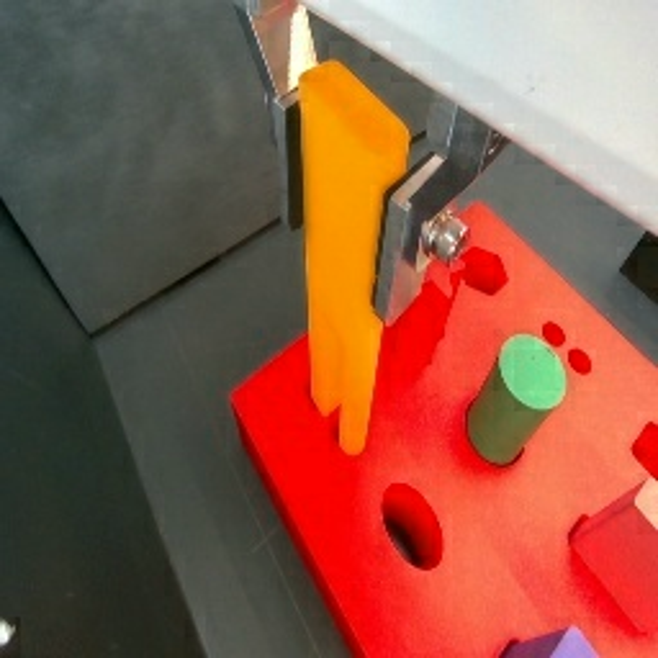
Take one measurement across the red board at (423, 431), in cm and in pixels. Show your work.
Physical size: about 23.5 cm
Endpoints: (242, 431), (638, 431)
Size in pixels = 638 - 242 = 396 px
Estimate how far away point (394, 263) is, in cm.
11.4
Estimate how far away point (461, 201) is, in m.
0.40
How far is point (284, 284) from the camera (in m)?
0.35
